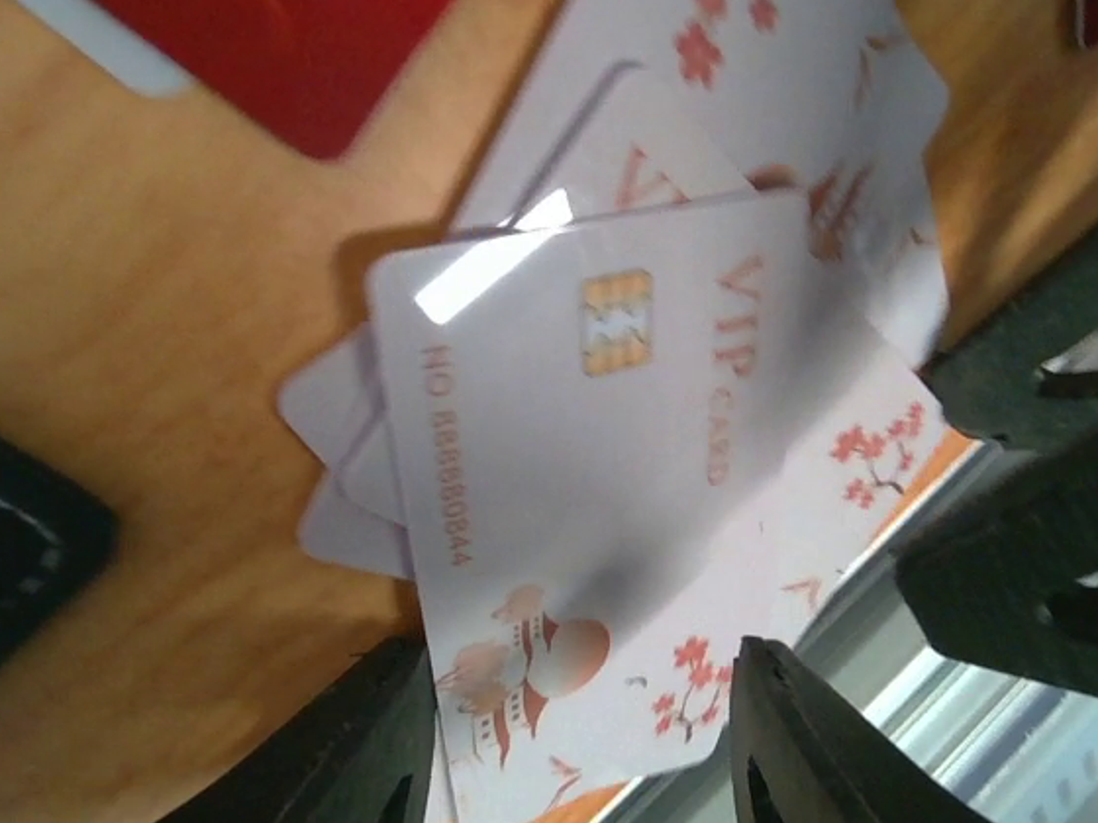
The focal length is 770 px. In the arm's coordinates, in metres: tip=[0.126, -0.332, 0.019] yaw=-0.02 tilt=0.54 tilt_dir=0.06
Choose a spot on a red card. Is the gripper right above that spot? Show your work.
Red card: pixel (300, 32)
Where the gripper would land: (553, 646)
Offset right in the picture ≈ -0.022 m
Offset up in the picture ≈ 0.073 m
Picture right, in the arm's axes = (cos(yaw), sin(yaw)) = (cos(-0.02), sin(-0.02)) = (1.000, -0.020)
Picture up, in the arm's axes = (-sin(yaw), cos(yaw)) = (0.020, 1.000)
Move = offset right × picture right + offset up × picture up = -0.022 × (1.000, -0.020) + 0.073 × (0.020, 1.000) = (-0.021, 0.073) m
Goal = tip + move = (0.126, -0.332) + (-0.021, 0.073) = (0.105, -0.259) m
Distance to move = √((-0.021)² + 0.073²) = 0.076 m
Lined up (within 0.02 m)? 0.076 ≥ 0.02, so no
